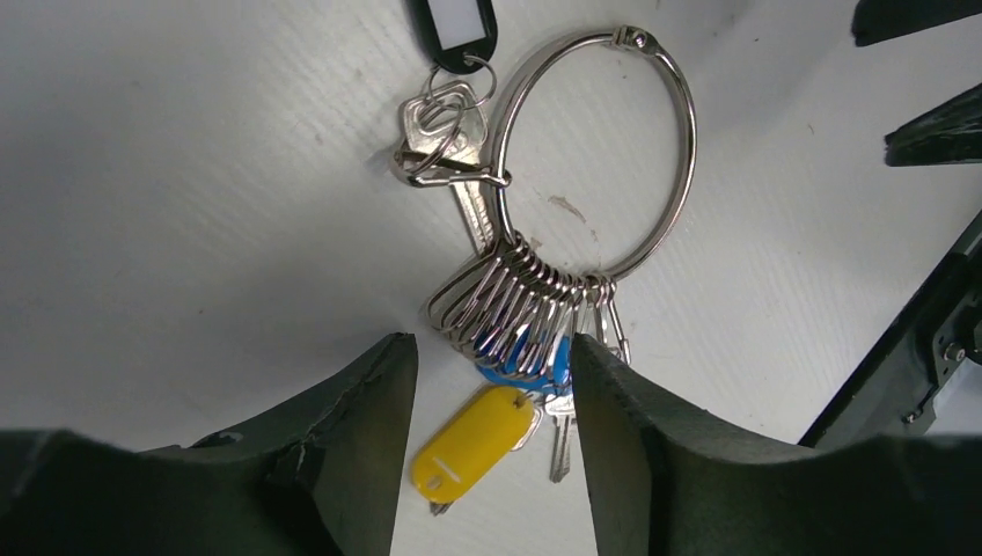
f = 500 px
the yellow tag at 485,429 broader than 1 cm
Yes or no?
yes

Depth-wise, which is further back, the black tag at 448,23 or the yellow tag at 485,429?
the yellow tag

